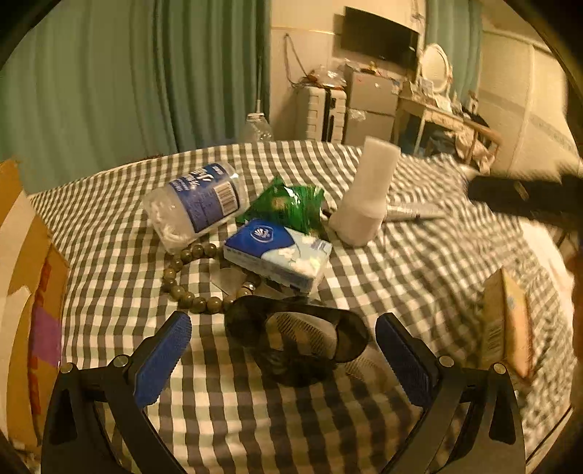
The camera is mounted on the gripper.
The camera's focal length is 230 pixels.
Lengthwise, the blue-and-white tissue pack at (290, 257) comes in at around 0.075 m.
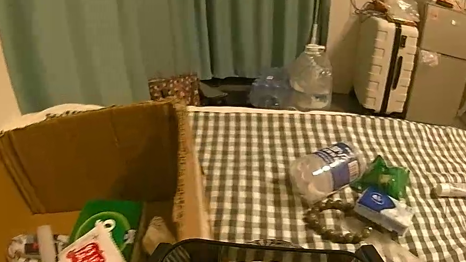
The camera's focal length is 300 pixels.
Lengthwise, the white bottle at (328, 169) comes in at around 0.098 m.
